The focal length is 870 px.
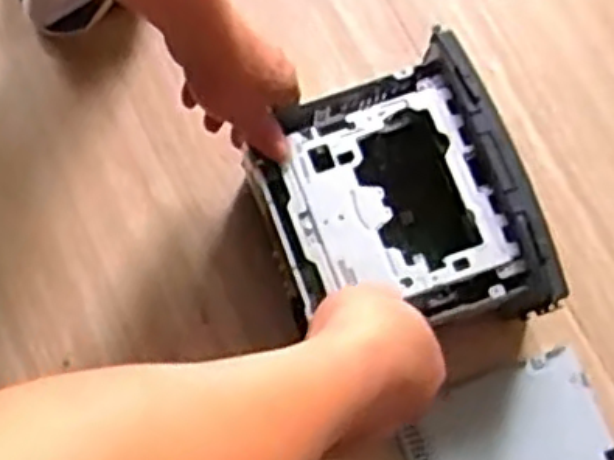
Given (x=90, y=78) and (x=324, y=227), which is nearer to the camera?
(x=324, y=227)

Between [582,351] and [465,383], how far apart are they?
0.102m

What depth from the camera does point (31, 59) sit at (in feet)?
2.432

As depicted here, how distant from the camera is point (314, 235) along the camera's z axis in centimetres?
62.0

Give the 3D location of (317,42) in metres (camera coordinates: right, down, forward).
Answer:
(0.008, -0.164, 0.775)

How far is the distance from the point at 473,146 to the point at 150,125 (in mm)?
267

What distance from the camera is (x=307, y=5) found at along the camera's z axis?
78.2cm

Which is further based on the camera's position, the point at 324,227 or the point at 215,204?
the point at 215,204

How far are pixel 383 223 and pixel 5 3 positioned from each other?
0.388m

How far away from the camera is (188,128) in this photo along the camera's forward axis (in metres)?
0.731

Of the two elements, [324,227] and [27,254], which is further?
[27,254]

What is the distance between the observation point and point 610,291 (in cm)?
75.3

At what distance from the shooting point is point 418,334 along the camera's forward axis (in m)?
0.464

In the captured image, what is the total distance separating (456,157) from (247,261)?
18.1cm

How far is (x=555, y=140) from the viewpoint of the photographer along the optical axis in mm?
784

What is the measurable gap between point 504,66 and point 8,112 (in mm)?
437

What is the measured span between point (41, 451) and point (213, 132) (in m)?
0.496

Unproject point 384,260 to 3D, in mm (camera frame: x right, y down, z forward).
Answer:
(53, 21, 618)

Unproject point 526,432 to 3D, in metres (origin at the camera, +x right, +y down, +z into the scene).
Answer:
(0.171, 0.160, 0.710)

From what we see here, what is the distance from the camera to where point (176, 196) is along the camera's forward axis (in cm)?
72.3

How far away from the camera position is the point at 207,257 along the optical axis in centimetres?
70.9
